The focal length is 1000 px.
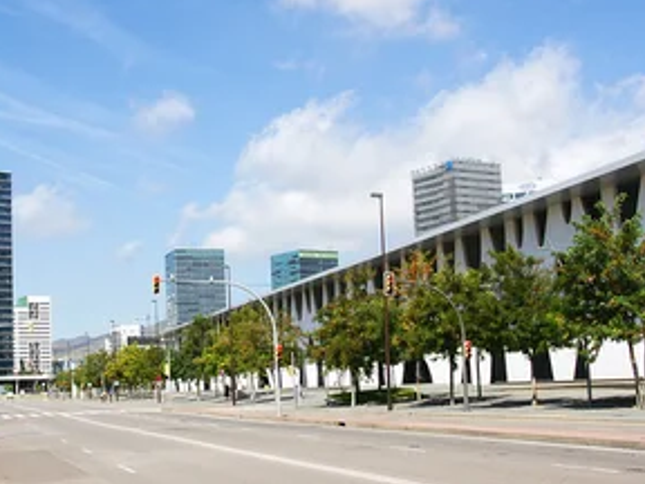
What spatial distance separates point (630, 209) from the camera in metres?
67.0

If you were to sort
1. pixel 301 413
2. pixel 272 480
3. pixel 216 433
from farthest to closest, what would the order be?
pixel 301 413
pixel 216 433
pixel 272 480

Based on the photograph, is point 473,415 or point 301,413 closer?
point 473,415

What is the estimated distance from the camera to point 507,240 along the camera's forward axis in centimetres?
7881

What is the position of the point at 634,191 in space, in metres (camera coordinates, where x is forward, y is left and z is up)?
(66.53, -19.51, 3.17)

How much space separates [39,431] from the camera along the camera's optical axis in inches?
1813

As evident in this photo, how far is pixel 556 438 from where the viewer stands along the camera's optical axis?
28.5 meters

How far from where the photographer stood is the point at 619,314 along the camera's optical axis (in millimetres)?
42471

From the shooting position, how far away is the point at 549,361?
76135 millimetres

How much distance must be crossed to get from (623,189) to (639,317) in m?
27.3

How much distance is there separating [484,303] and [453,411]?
19.6ft

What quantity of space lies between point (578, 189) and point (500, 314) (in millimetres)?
17808

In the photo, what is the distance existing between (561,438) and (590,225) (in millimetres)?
16824

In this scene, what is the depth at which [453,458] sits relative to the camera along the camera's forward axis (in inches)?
939

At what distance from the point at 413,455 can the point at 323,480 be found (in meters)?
6.11

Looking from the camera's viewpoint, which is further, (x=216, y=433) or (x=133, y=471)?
(x=216, y=433)

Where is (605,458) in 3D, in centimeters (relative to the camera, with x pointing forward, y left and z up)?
(2268, -607, -469)

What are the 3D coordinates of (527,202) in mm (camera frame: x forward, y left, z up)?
(73468, -14310, 2760)

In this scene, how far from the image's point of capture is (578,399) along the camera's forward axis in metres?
54.4

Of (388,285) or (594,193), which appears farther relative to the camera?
(594,193)

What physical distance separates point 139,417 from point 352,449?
34.4 m

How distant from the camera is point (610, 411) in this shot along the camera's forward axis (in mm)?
42488

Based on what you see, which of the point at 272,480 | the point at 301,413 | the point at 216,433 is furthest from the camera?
the point at 301,413
